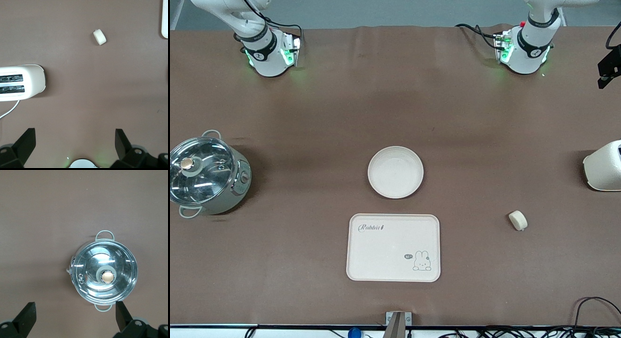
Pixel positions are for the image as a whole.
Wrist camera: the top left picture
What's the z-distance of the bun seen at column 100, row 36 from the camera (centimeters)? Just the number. 57.8
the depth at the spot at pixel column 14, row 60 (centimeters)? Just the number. 64.1
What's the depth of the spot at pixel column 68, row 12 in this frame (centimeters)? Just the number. 60.0
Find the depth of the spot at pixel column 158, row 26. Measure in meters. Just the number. 0.592
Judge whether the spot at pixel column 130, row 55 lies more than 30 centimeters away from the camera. yep
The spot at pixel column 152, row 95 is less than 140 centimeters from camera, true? yep
